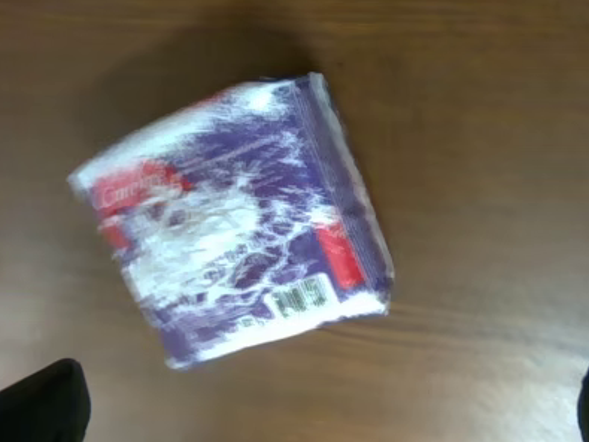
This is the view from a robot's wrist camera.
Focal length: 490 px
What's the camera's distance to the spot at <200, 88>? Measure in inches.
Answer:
11.1 inches
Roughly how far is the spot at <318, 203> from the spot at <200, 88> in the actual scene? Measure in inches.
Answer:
4.5 inches
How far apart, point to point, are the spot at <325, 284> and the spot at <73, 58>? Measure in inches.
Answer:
8.1 inches
